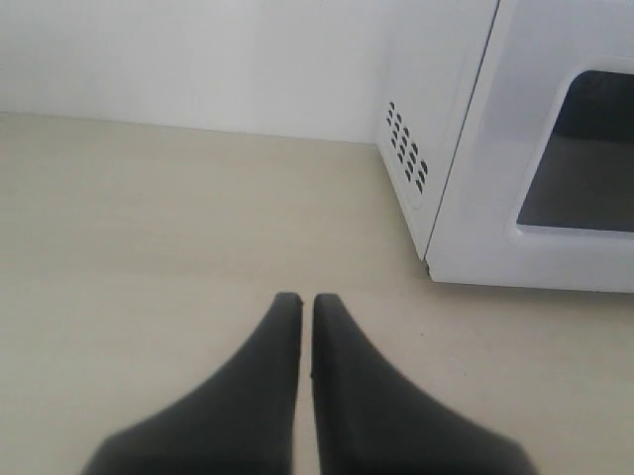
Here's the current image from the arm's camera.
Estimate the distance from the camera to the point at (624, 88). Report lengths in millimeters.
Roughly 320 mm.
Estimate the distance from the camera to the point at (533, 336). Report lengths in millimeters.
Roughly 393 mm.
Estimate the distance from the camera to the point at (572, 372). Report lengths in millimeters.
Roughly 366 mm.
